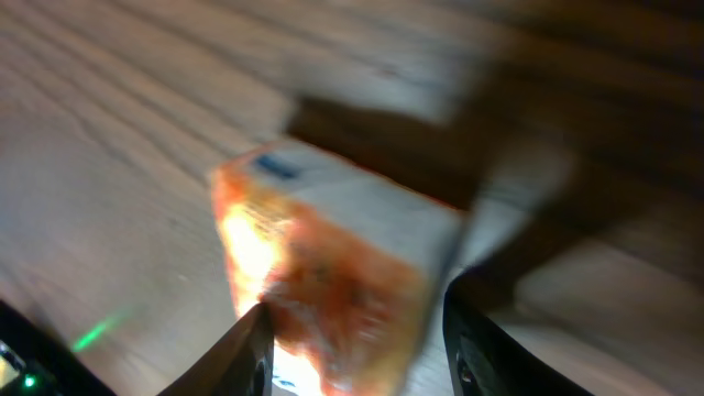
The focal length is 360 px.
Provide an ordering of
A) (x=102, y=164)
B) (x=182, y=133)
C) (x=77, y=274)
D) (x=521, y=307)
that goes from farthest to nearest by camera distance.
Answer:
(x=77, y=274)
(x=102, y=164)
(x=182, y=133)
(x=521, y=307)

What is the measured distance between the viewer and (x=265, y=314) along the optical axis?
82 mm

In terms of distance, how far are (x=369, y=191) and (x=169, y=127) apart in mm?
77

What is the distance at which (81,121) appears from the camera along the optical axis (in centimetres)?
14.4

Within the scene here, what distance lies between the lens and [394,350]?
0.080 metres

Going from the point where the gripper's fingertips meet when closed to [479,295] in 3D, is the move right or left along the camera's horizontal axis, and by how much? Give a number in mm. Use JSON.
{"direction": "right", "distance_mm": 33}

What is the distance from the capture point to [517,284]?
0.084 metres

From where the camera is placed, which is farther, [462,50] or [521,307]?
[521,307]

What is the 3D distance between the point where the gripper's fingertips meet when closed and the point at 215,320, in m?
0.106

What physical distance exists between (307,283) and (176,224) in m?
0.091

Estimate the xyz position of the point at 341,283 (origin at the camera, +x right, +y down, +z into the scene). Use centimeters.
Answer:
(-0.2, 1.9, 7.6)

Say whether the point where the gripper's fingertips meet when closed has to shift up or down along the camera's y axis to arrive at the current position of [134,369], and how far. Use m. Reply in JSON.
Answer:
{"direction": "down", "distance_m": 0.110}

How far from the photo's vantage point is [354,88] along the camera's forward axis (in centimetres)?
8.0

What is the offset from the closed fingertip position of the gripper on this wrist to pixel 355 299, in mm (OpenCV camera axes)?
(2, -13, -18)

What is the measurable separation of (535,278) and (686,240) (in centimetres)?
2.7

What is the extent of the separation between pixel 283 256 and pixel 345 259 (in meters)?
0.016

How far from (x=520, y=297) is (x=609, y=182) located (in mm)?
34

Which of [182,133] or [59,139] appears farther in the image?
[59,139]

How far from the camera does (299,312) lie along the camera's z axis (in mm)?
85

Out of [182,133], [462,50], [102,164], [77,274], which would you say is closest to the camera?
[462,50]

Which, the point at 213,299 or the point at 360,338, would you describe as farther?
the point at 213,299

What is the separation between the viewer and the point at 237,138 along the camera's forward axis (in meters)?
0.105

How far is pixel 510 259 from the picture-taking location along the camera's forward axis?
0.267 ft

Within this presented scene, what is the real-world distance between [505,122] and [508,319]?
5.1 cm

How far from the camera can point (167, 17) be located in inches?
3.77

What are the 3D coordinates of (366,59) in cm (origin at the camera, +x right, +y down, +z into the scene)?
(0.4, -2.9, 7.5)

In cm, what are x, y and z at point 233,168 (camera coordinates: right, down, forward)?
(-2.6, -0.6, 8.2)
